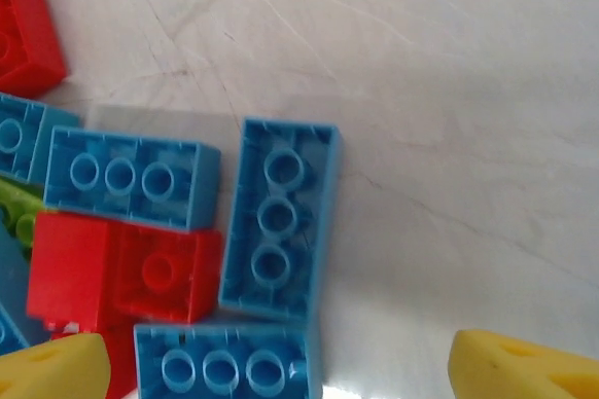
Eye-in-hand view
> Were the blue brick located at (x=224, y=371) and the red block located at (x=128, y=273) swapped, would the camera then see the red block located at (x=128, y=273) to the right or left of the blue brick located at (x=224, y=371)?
Right
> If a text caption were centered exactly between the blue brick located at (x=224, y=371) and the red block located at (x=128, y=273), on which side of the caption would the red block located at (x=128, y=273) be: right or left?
Left
